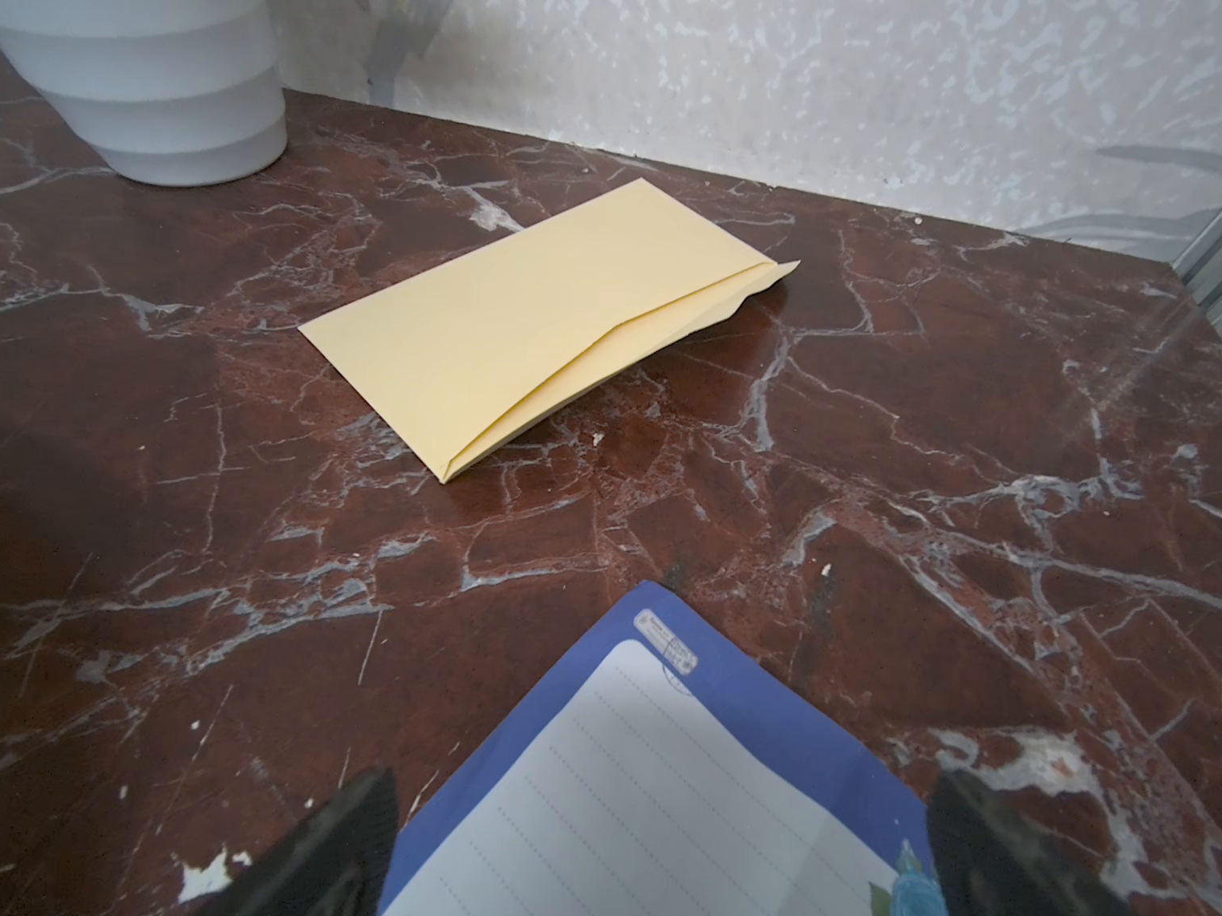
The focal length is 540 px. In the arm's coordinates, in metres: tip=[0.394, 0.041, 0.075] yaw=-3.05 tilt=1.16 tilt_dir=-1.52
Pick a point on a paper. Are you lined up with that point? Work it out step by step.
Paper: at (641, 827)
Where the gripper would land, going straight down: (638, 852)
Gap right in the image ≈ 0.002 m
Gap up in the image ≈ 0.006 m
Image right, in the arm's axes = (cos(yaw), sin(yaw)) = (cos(-3.05), sin(-3.05)) = (-0.996, -0.091)
Image up, in the arm's axes = (-sin(yaw), cos(yaw)) = (0.091, -0.996)
Move = gap right · image right + gap up · image up = 0.002 · (-0.996, -0.091) + 0.006 · (0.091, -0.996) = (-0.001, -0.006) m
Goal = tip + move = (0.394, 0.041) + (-0.001, -0.006) = (0.393, 0.035) m
Length of the move = √((-0.001)² + (-0.006)²) = 0.006 m
Lined up (within 0.02 m)? 0.006 < 0.02, so yes
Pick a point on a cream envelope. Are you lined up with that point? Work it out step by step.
Cream envelope: at (502, 332)
Where the gripper would land, going straight down: (638, 852)
Gap right in the image ≈ -0.072 m
Gap up in the image ≈ 0.190 m
Image right, in the arm's axes = (cos(yaw), sin(yaw)) = (cos(-3.05), sin(-3.05)) = (-0.996, -0.091)
Image up, in the arm's axes = (-sin(yaw), cos(yaw)) = (0.091, -0.996)
Move = gap right · image right + gap up · image up = -0.072 · (-0.996, -0.091) + 0.190 · (0.091, -0.996) = (0.089, -0.183) m
Goal = tip + move = (0.394, 0.041) + (0.089, -0.183) = (0.483, -0.142) m
Length of the move = √(0.089² + (-0.183)²) = 0.203 m
Lined up (within 0.02 m)? 0.203 ≥ 0.02, so no
